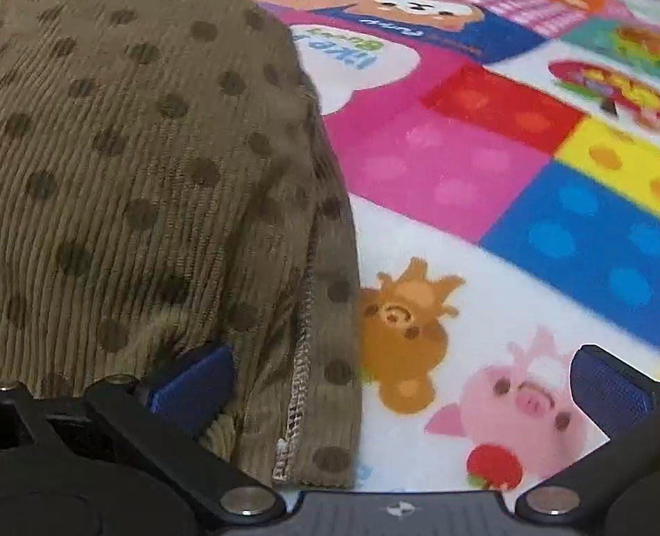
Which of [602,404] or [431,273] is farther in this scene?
[431,273]

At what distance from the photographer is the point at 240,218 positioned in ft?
0.500

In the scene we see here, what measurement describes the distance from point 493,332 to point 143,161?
0.136 m

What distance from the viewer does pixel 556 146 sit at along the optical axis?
28.3cm

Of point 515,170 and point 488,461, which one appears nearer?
point 488,461

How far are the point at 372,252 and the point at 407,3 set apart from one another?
432 millimetres

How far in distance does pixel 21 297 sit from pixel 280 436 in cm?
8.4

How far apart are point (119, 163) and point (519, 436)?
0.489ft

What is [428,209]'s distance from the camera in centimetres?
24.1

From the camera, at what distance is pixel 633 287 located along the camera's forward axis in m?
0.207

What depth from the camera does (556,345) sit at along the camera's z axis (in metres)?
0.183

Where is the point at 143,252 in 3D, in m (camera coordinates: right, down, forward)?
(-0.052, -0.004, 0.138)

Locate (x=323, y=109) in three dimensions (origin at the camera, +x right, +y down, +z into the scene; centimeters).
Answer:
(-0.5, -9.7, 30.8)

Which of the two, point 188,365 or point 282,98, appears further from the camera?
point 282,98

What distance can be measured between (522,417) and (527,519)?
0.115m

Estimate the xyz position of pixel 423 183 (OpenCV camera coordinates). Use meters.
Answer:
(0.047, -0.043, 0.256)

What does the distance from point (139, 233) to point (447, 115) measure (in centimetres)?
22.7

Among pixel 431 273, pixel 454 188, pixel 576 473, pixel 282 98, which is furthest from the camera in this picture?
pixel 454 188

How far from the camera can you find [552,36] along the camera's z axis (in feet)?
1.642

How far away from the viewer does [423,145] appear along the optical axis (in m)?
0.282

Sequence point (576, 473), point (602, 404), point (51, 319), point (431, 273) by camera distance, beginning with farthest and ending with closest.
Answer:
point (431, 273) → point (51, 319) → point (602, 404) → point (576, 473)

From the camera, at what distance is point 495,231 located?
0.753ft

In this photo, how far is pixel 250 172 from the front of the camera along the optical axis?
157 mm
